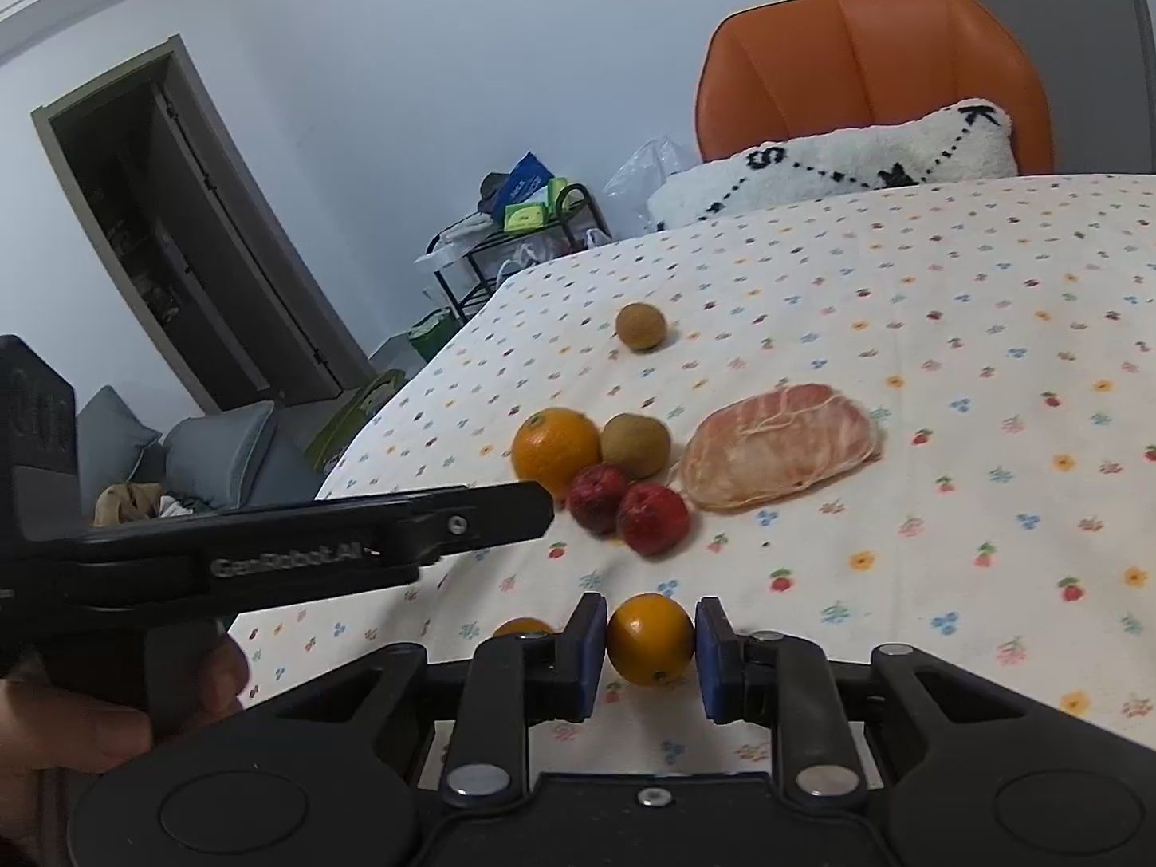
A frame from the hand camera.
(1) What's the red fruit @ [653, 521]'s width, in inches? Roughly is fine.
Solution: Somewhere near 1 inch.
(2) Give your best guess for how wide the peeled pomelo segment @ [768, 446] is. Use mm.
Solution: That'd be about 37 millimeters.
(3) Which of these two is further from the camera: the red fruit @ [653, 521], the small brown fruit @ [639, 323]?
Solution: The small brown fruit, it's more distant.
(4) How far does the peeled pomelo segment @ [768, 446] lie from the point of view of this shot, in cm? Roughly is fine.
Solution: 20 centimeters, roughly.
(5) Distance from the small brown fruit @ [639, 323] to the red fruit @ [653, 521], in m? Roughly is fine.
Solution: Looks like 0.14 meters.
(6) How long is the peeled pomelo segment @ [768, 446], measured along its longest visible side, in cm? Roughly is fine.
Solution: 7 centimeters.
